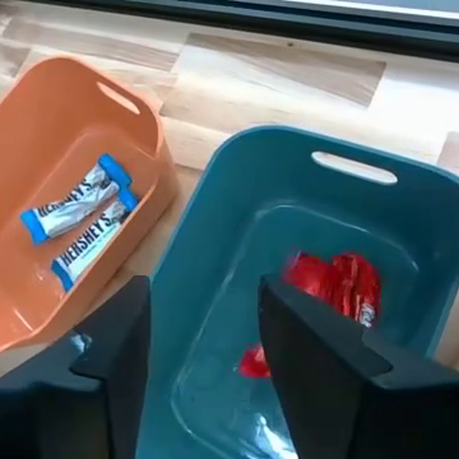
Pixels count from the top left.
Operator: Along the approach direction, how far must the gripper still advance to reach the teal bin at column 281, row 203, in cm?
Robot: Roughly 18.7cm ahead of the tips.
Operator: Determine whether the gripper is lined up with the teal bin to a tolerance of 3cm.
Robot: No
